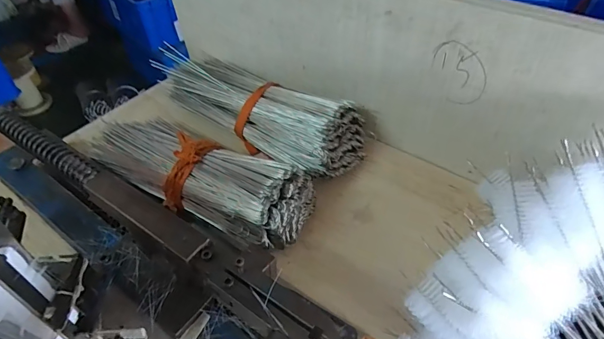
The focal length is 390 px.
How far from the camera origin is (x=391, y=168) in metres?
0.644

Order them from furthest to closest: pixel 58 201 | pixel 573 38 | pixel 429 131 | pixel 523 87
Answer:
pixel 429 131
pixel 58 201
pixel 523 87
pixel 573 38

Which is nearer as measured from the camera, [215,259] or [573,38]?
[215,259]

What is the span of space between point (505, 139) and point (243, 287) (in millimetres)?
416

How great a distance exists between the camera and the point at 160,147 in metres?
0.596

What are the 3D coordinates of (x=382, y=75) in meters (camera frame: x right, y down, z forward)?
(0.124, -0.143, 0.590)

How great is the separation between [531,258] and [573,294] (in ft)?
0.141

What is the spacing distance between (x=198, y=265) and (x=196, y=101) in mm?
422

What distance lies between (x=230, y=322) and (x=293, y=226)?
0.148 meters

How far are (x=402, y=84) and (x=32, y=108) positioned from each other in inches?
97.44

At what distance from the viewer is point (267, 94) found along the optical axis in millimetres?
652

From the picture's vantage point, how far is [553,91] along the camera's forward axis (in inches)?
17.55

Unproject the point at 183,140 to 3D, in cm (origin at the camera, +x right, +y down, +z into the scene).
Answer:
(-18.4, -4.5, 59.9)

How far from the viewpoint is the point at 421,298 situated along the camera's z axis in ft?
1.204

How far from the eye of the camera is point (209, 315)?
42.4 centimetres

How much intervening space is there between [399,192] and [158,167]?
0.368 meters

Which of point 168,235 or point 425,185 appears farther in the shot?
point 425,185

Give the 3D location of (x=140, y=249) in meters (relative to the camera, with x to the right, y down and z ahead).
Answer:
(-0.199, 0.099, 0.477)

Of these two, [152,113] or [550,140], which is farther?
[152,113]

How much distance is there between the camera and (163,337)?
45.7 cm

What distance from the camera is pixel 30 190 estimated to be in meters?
0.601

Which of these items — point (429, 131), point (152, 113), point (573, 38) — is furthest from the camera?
point (152, 113)

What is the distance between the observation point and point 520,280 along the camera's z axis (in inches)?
13.55
